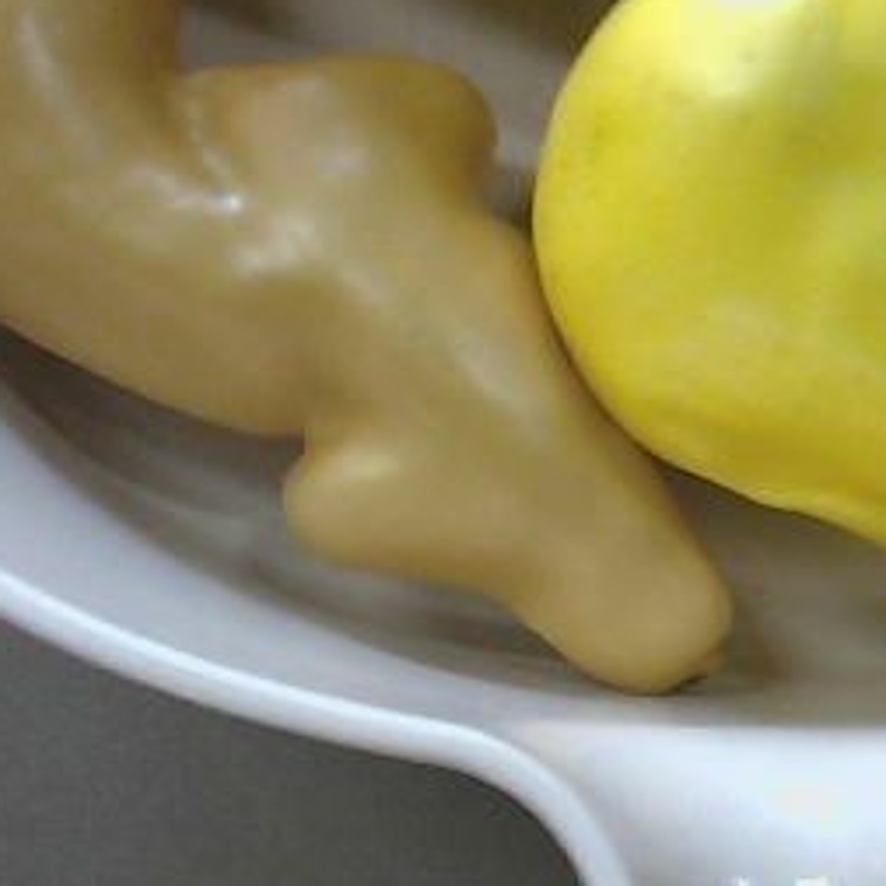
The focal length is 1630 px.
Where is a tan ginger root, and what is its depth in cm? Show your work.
Position in the image: (267, 250)
Edge pixels: (118, 384), (414, 61)
Span in pixels = √((414 − 118)² + (384 − 61)²) = 438 px
True span ≈ 4.6 cm
Distance = focal length × true span / span in pixels = 1630 × 4.6 / 438 = 17.1 cm
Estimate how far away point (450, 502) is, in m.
0.167
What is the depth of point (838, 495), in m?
0.157
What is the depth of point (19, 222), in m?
0.163
